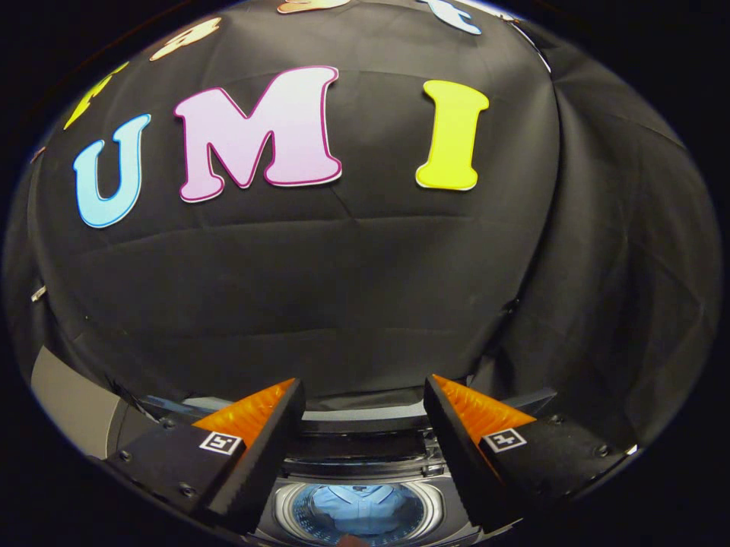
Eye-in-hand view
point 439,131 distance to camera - 16in
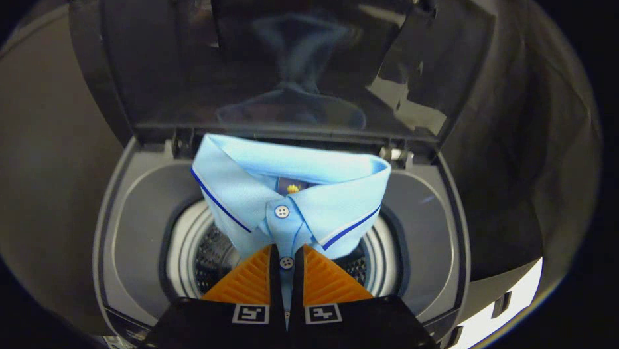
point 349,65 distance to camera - 7in
